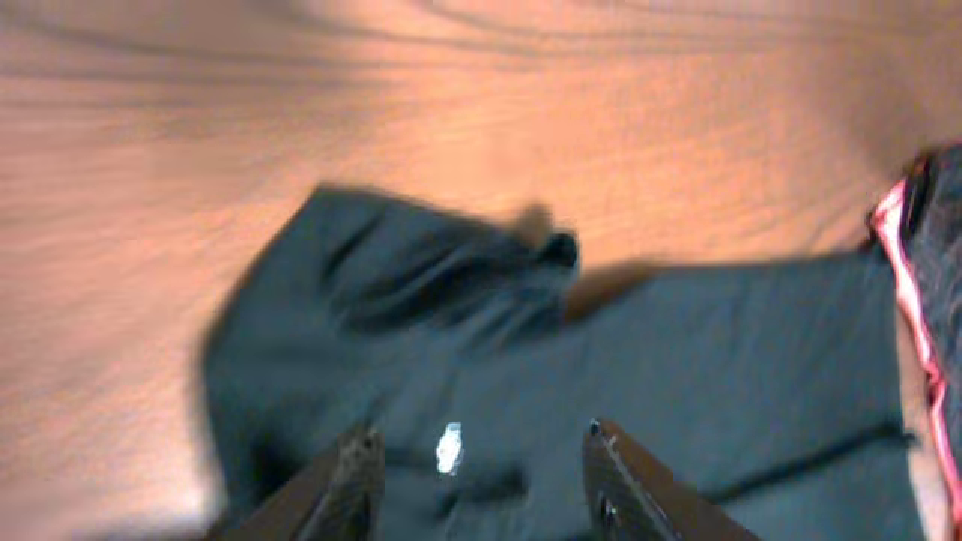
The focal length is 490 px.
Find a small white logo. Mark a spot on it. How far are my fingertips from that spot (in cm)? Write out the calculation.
Where the fingertips would meet: pixel (480, 444), depth ≈ 9.5 cm
Small white logo: pixel (448, 451), depth ≈ 28.0 cm
Forward = object depth − fingertip depth = 28.0 − 9.5 = 18.5 cm
Right of the fingertips ≈ -2.0 cm
Down from the fingertips ≈ 7.0 cm
Straight-line distance = √(forward² + right² + down²) = √(18.5² + (-2.0)² + 7.0²) = 19.9 cm
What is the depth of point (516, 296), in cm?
29.7
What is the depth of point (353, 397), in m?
0.26
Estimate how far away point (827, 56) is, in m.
0.44
